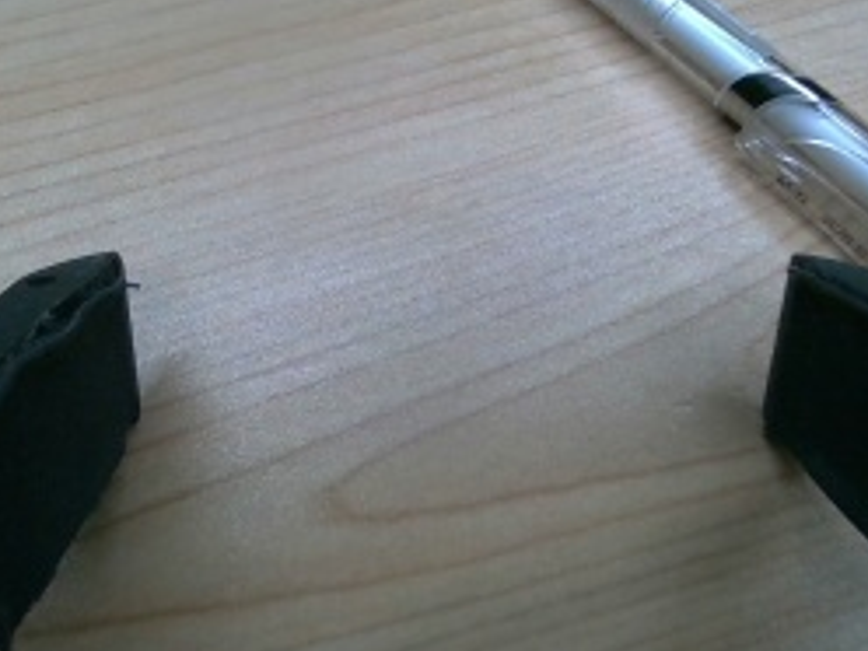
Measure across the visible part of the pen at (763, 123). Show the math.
Physical size ~ 1.4 cm
Edges: (743, 149), (802, 75)
Size in pixels = sqrt((802 - 743)**2 + (149 - 75)**2) = 95 px
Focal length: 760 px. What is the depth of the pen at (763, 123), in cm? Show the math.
Distance = focal length * physical size / size in pixels = 760 * 1.4 / 95 = 11.2 cm
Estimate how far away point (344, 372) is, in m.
0.105
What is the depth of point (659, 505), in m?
0.097
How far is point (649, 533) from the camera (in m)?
0.095
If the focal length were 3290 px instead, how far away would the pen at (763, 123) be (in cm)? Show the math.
Distance = focal length * physical size / size in pixels = 3290 * 1.4 / 95 = 48.5 cm
